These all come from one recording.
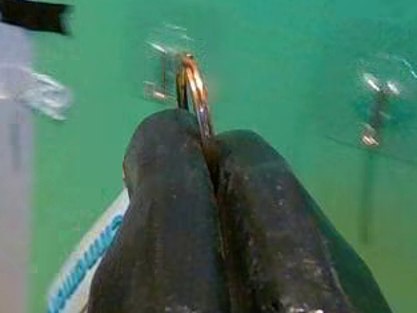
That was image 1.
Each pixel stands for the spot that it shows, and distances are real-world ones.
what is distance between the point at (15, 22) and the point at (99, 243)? 28.3 cm
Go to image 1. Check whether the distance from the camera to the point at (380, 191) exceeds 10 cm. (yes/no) Yes
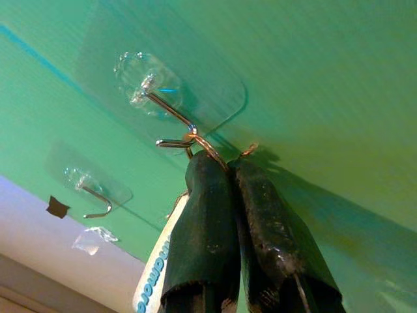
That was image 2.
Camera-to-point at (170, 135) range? 11.9 cm
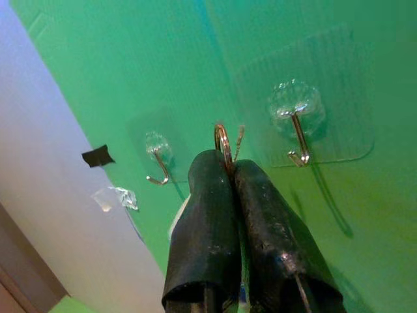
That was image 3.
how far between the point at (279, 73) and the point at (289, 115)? 2.2 cm
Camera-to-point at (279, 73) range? 13.0 cm
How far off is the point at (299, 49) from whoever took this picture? 11.9 cm
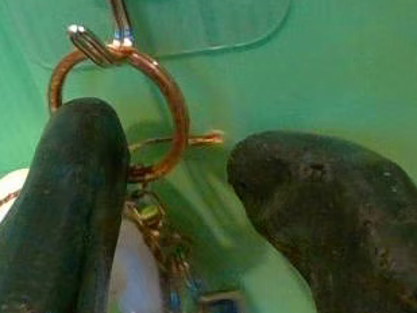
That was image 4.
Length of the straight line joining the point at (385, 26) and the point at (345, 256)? 4.1 cm
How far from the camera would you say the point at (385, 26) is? 9.2 cm
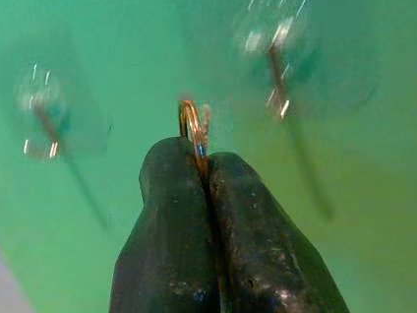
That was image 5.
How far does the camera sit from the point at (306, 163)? 16.3 cm
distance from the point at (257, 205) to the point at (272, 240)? 0.8 cm
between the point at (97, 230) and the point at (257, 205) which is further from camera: The point at (97, 230)
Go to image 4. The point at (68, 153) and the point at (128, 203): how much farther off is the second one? 3.7 cm
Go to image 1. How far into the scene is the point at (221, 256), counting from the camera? 6.6 cm
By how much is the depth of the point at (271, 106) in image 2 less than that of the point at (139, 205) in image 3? 20.7 cm
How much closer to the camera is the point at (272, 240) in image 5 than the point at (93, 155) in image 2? 11.1 cm
